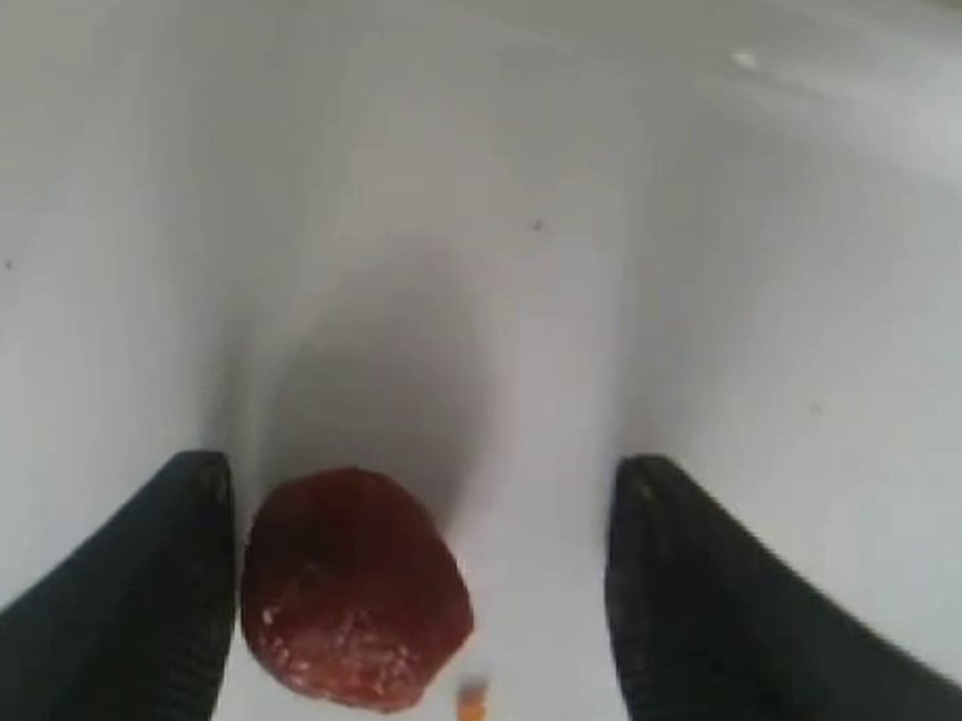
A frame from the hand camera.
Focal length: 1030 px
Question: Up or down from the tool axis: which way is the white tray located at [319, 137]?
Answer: up

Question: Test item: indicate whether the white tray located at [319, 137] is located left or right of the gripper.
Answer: left

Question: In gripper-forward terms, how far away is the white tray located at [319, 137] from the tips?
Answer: 2.9 cm

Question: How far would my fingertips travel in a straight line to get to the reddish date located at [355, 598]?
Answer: 1.3 cm

